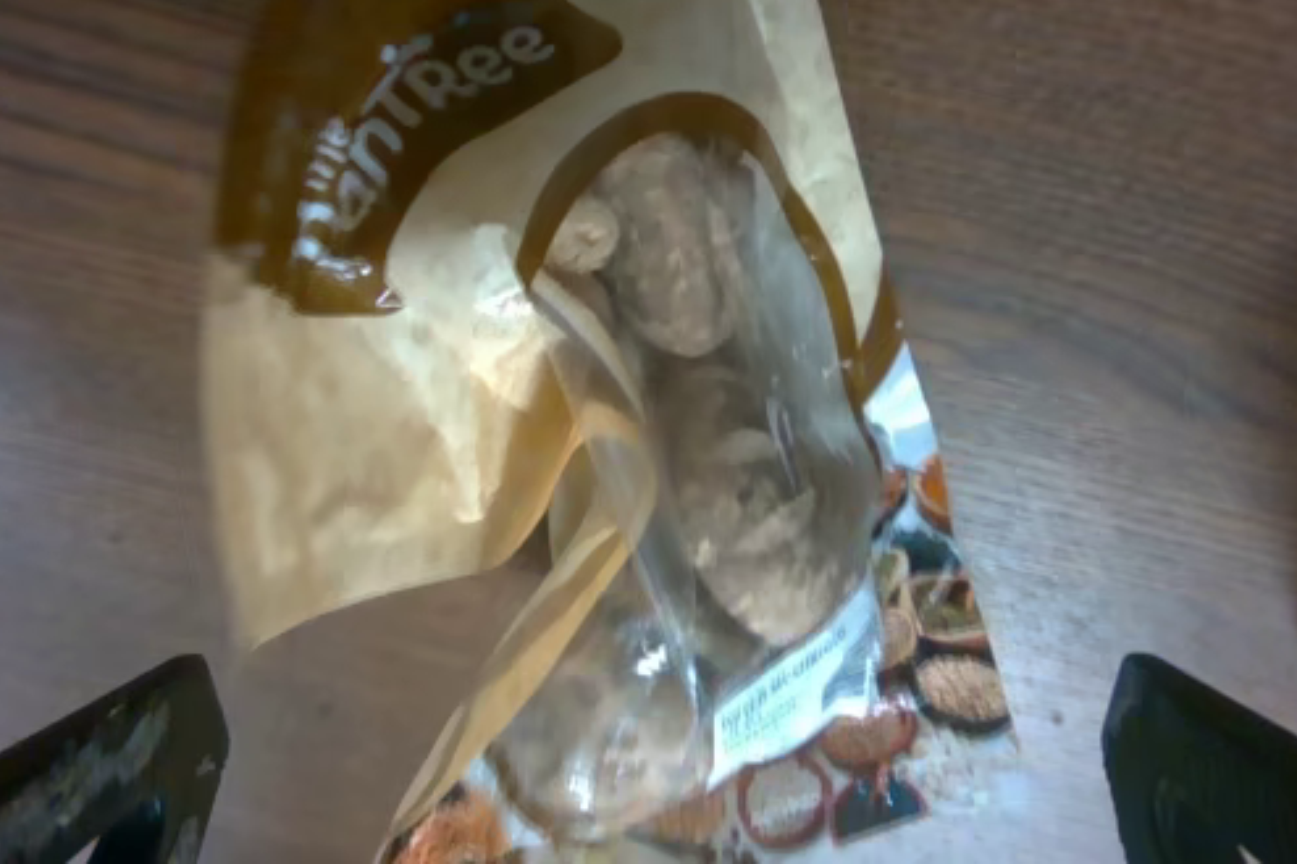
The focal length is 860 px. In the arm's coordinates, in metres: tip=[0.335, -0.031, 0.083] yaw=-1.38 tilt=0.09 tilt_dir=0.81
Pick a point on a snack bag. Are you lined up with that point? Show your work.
Snack bag: at (657, 418)
Spot straight below the gripper: (687, 518)
Gap right in the image ≈ -0.005 m
Gap up in the image ≈ 0.014 m
Image right, in the arm's axes = (cos(yaw), sin(yaw)) = (cos(-1.38), sin(-1.38)) = (0.190, -0.982)
Image up, in the arm's axes = (-sin(yaw), cos(yaw)) = (0.982, 0.190)
Move = gap right × image right + gap up × image up = -0.005 × (0.190, -0.982) + 0.014 × (0.982, 0.190) = (0.013, 0.008) m
New position = tip + move = (0.335, -0.031) + (0.013, 0.008) = (0.348, -0.023) m
Distance to move = √(0.013² + 0.008²) = 0.015 m
Lined up (within 0.02 m)? 0.015 < 0.02, so yes
